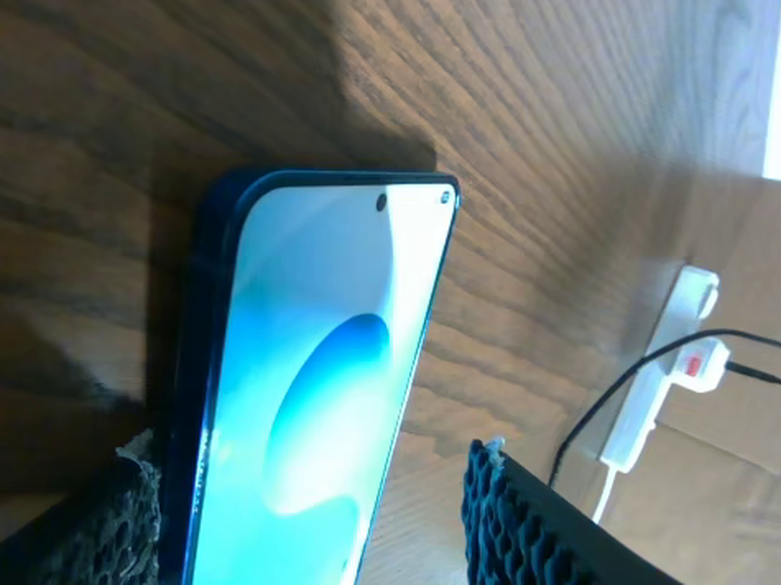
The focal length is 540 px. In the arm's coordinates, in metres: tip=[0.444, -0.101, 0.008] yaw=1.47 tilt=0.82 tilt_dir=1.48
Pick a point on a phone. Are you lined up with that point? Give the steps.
Phone: at (319, 242)
Spot straight below the gripper: (269, 447)
Offset right in the image ≈ 0.013 m
Offset up in the image ≈ 0.038 m
Image right, in the arm's axes = (cos(yaw), sin(yaw)) = (cos(1.47), sin(1.47)) = (0.101, 0.995)
Image up, in the arm's axes = (-sin(yaw), cos(yaw)) = (-0.995, 0.101)
Move = offset right × image right + offset up × image up = 0.013 × (0.101, 0.995) + 0.038 × (-0.995, 0.101) = (-0.036, 0.017) m
Target = tip + move = (0.444, -0.101) + (-0.036, 0.017) = (0.408, -0.084) m
Distance to move = √((-0.036)² + 0.017²) = 0.040 m
Lined up (within 0.02 m)? 0.040 ≥ 0.02, so no
